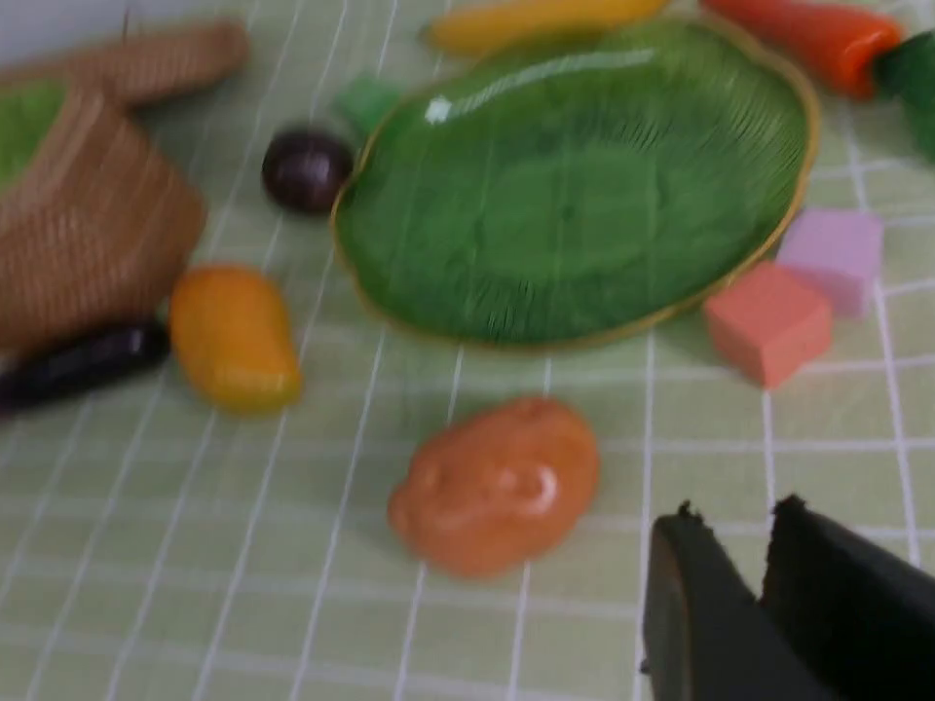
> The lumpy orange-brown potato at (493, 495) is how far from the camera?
Around 344 millimeters.
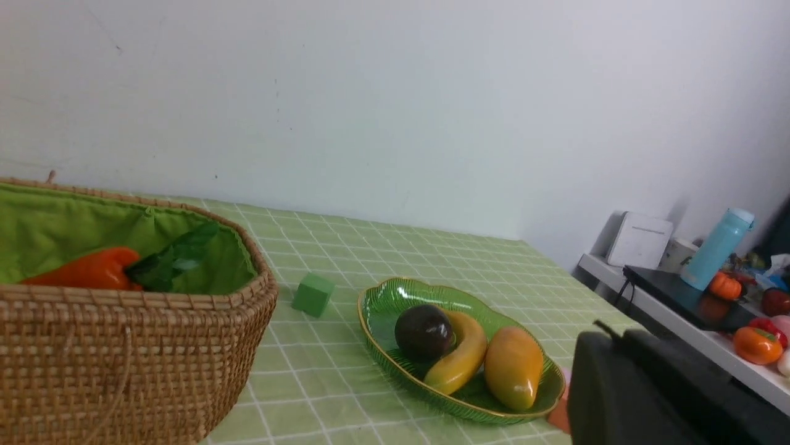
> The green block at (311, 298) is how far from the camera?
Around 602 millimeters.
